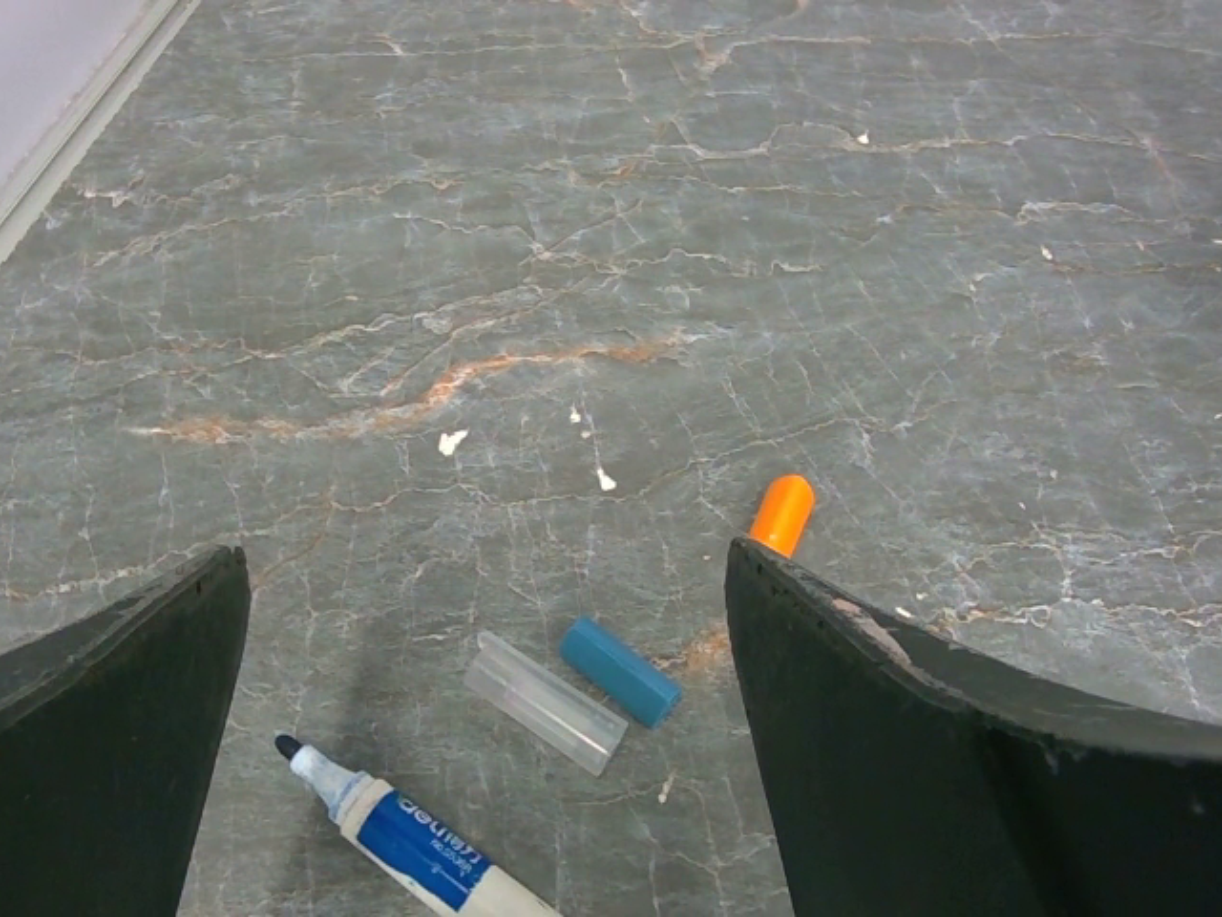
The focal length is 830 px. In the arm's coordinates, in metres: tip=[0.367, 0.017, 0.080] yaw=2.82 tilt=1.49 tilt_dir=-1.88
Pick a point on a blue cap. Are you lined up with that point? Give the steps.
Blue cap: pixel (610, 663)
Going straight down, the gripper lands at: (501, 684)
Offset right in the picture ≈ 0.026 m
Offset up in the picture ≈ 0.003 m
Picture right, in the arm's axes = (cos(yaw), sin(yaw)) = (cos(2.82), sin(2.82)) = (-0.949, 0.316)
Picture up, in the arm's axes = (-sin(yaw), cos(yaw)) = (-0.316, -0.949)
Move = offset right · picture right + offset up · picture up = 0.026 · (-0.949, 0.316) + 0.003 · (-0.316, -0.949) = (-0.026, 0.005) m
Goal = tip + move = (0.367, 0.017) + (-0.026, 0.005) = (0.341, 0.022) m
Length of the move = √((-0.026)² + 0.005²) = 0.026 m
Lined up (within 0.02 m)? 0.026 ≥ 0.02, so no
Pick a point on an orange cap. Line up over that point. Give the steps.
Orange cap: pixel (789, 497)
Going straight down, the gripper lands at: (501, 684)
Offset right in the picture ≈ 0.078 m
Offset up in the picture ≈ 0.048 m
Picture right, in the arm's axes = (cos(yaw), sin(yaw)) = (cos(2.82), sin(2.82)) = (-0.949, 0.316)
Picture up, in the arm's axes = (-sin(yaw), cos(yaw)) = (-0.316, -0.949)
Move = offset right · picture right + offset up · picture up = 0.078 · (-0.949, 0.316) + 0.048 · (-0.316, -0.949) = (-0.089, -0.021) m
Goal = tip + move = (0.367, 0.017) + (-0.089, -0.021) = (0.278, -0.004) m
Length of the move = √((-0.089)² + (-0.021)²) = 0.091 m
Lined up already (within 0.02 m)? 0.091 ≥ 0.02, so no
